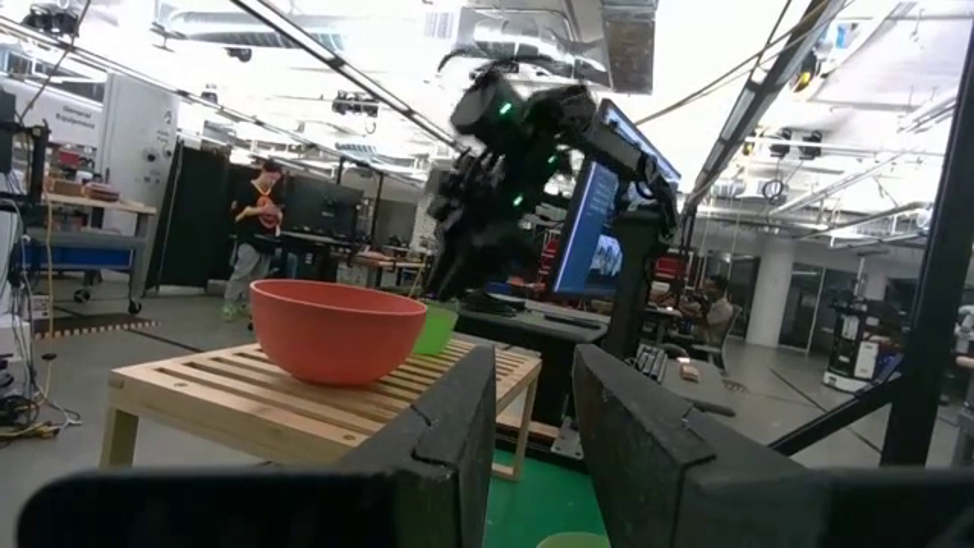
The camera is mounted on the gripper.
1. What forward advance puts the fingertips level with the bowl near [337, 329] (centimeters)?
About 22.8 centimeters.
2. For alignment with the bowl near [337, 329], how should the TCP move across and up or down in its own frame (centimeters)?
Left 12.3 centimeters, down 10.2 centimeters.
